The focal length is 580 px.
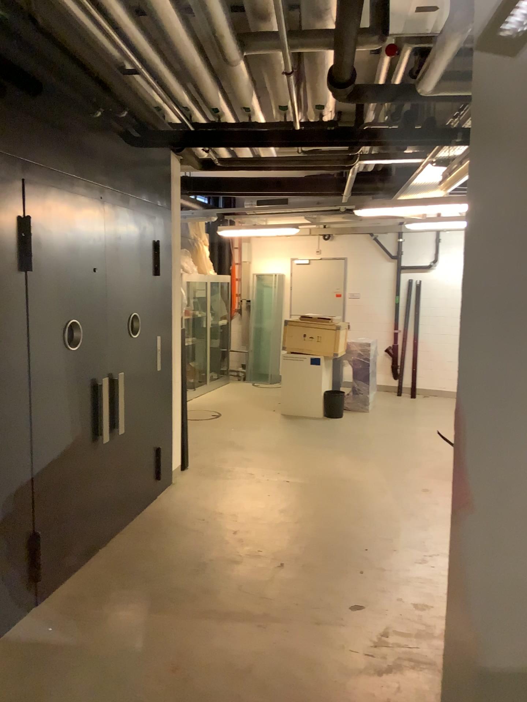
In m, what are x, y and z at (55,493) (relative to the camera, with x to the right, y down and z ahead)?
(-1.26, 0.91, 3.55)

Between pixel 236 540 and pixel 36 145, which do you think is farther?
pixel 236 540

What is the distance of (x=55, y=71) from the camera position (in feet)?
7.74

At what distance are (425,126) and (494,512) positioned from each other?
1847 mm

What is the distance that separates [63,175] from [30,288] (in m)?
0.50

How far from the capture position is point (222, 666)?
0.66m

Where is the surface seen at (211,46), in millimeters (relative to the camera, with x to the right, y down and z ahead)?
(-247, -1439, 2834)

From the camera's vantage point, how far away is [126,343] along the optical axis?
14.9ft

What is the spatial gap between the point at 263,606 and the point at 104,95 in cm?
281

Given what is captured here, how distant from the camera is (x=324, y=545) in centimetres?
415

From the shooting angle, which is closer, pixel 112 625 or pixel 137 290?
pixel 112 625

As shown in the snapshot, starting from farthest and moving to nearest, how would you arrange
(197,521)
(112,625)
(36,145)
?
(197,521), (112,625), (36,145)

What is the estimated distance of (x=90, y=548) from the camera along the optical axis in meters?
3.98

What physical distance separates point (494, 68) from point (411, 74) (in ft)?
6.06

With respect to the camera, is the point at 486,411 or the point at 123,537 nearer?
the point at 486,411

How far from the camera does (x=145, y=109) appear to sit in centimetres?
233

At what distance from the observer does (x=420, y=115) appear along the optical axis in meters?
2.25

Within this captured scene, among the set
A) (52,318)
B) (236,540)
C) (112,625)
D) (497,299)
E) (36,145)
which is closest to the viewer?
(497,299)

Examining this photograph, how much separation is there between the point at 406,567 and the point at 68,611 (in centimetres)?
213

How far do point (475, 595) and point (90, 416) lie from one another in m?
3.56

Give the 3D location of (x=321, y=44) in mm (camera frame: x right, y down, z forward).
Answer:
(270, -1379, 2691)

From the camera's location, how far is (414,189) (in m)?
2.25

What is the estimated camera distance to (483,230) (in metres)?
0.83
